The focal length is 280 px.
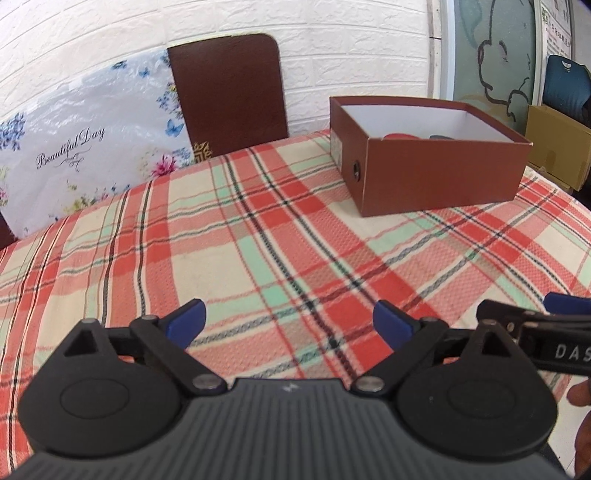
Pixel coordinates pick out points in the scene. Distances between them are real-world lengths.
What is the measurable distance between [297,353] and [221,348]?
6.1 centimetres

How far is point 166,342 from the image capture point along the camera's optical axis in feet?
0.250

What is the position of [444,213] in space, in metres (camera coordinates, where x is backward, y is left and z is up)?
(-0.315, -0.202, 0.032)

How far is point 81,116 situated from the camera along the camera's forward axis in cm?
35.8

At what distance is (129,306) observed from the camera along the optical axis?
0.801 ft

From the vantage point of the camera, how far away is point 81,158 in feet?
1.303

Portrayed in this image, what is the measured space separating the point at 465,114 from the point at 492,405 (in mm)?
521

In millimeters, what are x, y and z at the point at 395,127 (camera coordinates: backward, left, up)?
(-412, -181, 185)

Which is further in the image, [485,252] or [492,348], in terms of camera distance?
[485,252]

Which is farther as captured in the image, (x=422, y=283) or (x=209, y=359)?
(x=422, y=283)

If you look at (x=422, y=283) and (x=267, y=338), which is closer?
(x=267, y=338)

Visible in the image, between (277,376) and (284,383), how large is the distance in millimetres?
143

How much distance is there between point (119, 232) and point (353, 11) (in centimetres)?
64.7

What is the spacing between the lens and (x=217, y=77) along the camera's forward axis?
433 millimetres

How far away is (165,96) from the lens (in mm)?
413

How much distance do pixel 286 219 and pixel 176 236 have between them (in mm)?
139

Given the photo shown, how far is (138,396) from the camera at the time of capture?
4.9cm

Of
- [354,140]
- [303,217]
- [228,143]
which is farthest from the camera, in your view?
[228,143]

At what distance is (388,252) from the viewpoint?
272 millimetres

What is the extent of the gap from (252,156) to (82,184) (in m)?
0.346

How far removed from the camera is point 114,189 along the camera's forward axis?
1.514 ft

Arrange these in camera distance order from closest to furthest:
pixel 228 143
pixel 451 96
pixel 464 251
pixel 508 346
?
pixel 508 346 < pixel 464 251 < pixel 228 143 < pixel 451 96

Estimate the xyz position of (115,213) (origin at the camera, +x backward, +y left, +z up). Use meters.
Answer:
(-0.387, 0.281, 0.041)
